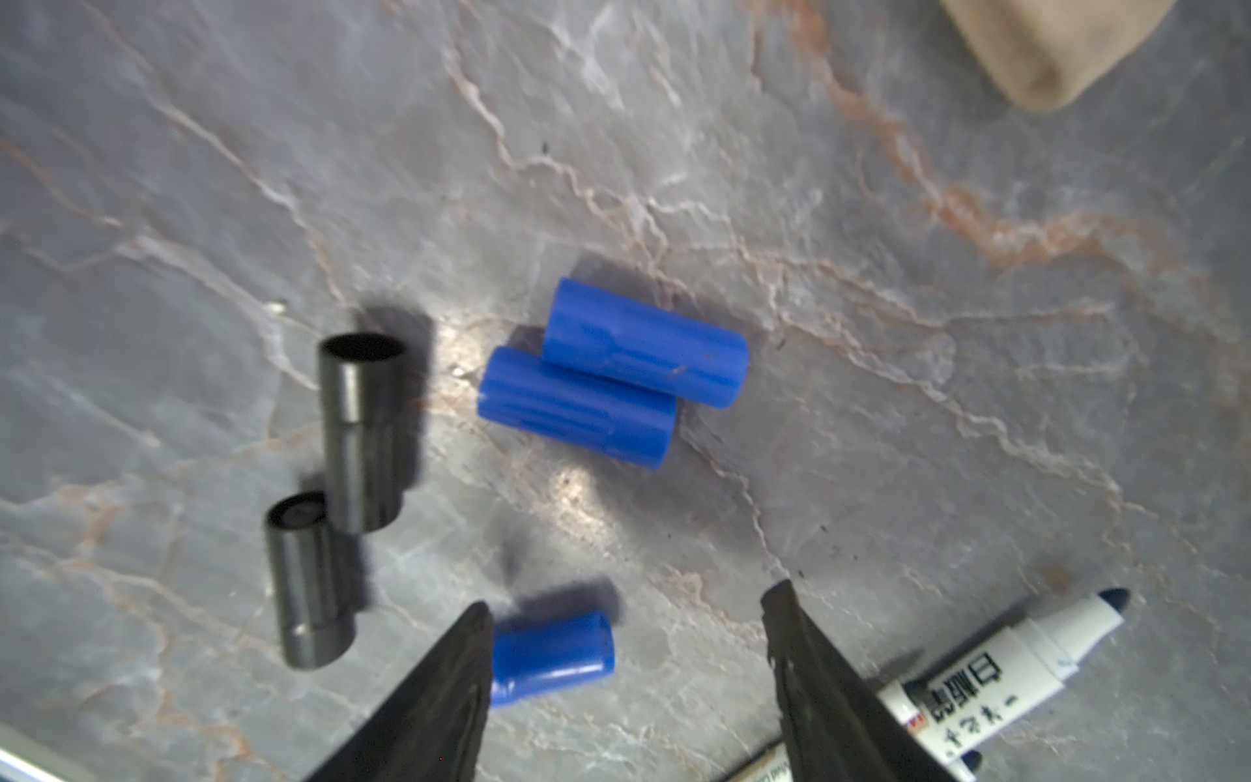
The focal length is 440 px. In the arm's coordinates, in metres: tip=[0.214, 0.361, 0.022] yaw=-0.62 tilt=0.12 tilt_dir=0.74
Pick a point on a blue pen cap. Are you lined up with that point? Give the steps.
Blue pen cap: pixel (558, 655)
Going straight down, the gripper lands at: (627, 584)
Offset right in the picture ~ -0.016 m
Offset up in the picture ~ -0.010 m
Picture right, in the arm's axes = (cos(yaw), sin(yaw)) = (cos(-0.62), sin(-0.62)) = (0.814, -0.581)
Picture up, in the arm's axes = (-sin(yaw), cos(yaw)) = (0.581, 0.814)
Move = offset right * picture right + offset up * picture up = -0.016 * (0.814, -0.581) + (-0.010) * (0.581, 0.814) = (-0.019, 0.001) m
New position = tip + move = (0.214, 0.361) + (-0.019, 0.001) = (0.195, 0.362) m
Length of the move = sqrt((-0.019)**2 + 0.001**2) = 0.019 m
Lined up (within 0.02 m)? 0.019 < 0.02, so yes
